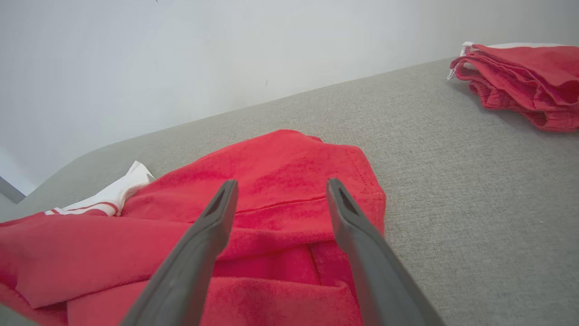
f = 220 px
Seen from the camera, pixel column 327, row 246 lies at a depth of 156 millimeters.
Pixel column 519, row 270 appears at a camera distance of 123 millimeters.
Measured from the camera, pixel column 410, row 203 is 171 millimeters away.
